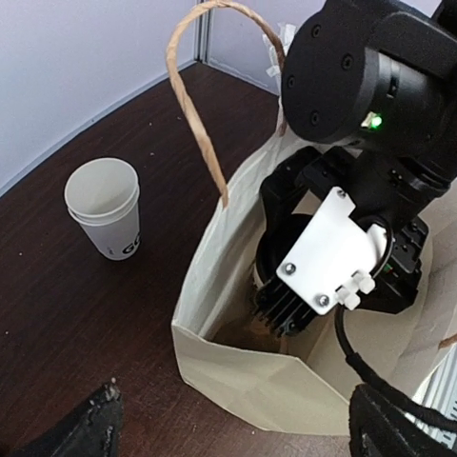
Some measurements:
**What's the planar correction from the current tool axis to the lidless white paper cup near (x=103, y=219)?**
Go 14.5 centimetres left and 3.1 centimetres down.

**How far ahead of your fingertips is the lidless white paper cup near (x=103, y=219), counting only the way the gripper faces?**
About 24.5 centimetres, forward only.

